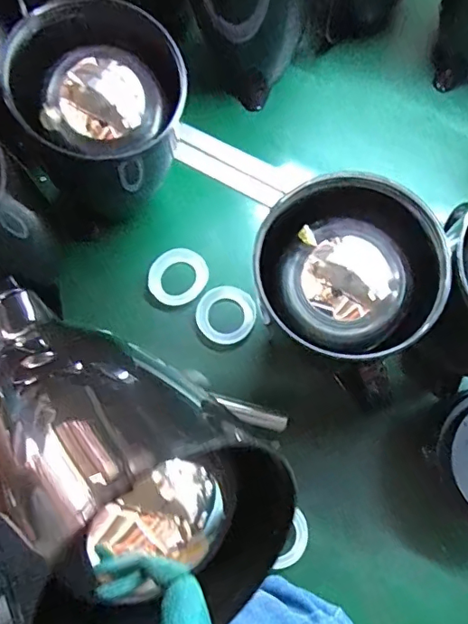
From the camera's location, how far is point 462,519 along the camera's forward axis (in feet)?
1.526

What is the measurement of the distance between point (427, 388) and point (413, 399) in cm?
1.8

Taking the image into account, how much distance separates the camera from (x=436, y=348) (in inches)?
19.58

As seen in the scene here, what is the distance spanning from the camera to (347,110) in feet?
2.032

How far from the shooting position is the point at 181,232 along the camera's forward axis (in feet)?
1.927

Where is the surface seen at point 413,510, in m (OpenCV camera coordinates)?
(0.175, 0.192, 0.479)

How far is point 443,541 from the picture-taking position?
0.464 metres

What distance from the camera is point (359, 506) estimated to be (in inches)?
19.28

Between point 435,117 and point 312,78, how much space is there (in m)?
0.150

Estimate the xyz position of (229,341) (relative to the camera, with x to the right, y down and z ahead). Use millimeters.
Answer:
(-2, 32, 521)

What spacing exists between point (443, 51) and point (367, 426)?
420 mm

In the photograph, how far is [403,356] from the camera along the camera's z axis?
510 mm

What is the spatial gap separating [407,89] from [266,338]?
342mm

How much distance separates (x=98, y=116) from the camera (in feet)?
1.367

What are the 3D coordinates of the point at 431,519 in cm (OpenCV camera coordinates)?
(19.0, 19.9, 47.3)

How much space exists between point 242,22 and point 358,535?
0.531 metres

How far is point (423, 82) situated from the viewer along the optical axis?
1.943 feet

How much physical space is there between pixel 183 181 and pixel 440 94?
12.25 inches
